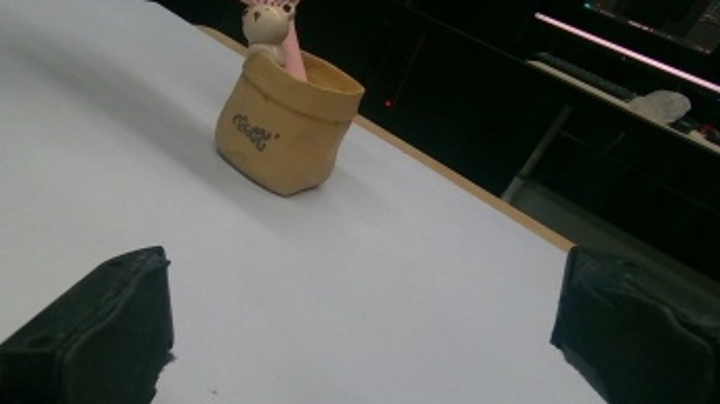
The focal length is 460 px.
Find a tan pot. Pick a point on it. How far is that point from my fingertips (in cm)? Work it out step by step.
Where the fingertips would meet: at (361, 264), depth ≈ 11.2 cm
Tan pot: at (285, 120), depth ≈ 27.6 cm
Ahead = object depth - fingertip depth = 27.6 - 11.2 = 16.4 cm
Right of the fingertips ≈ -3.3 cm
Down from the fingertips ≈ -7.7 cm
Straight-line distance = √(ahead² + right² + down²) = √(16.4² + (-3.3)² + (-7.7)²) = 18.4 cm
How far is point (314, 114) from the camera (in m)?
0.275
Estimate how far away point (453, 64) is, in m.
1.696
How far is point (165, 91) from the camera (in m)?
0.378
